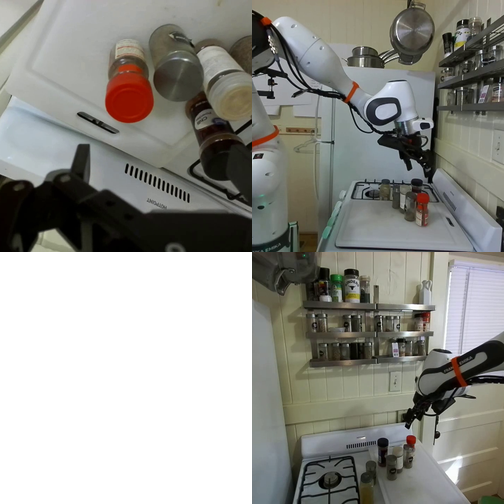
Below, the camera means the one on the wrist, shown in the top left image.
Operator: is the metal-capped bottle at pixel (177, 63) over 75 millimetres wide
Robot: No.
Operator: is the red jar at pixel (128, 61) over 20 millimetres wide
Robot: Yes.
Operator: From the camera, how far is the back panel at pixel (111, 168)?
Robot: ~441 millimetres.
Operator: depth check: the dark bottle at pixel (210, 133) vs the red jar at pixel (128, 61), which is farther
Robot: The dark bottle.
Operator: How much distance separates the camera from the metal-capped bottle at pixel (177, 63)?
Robot: ~222 millimetres.
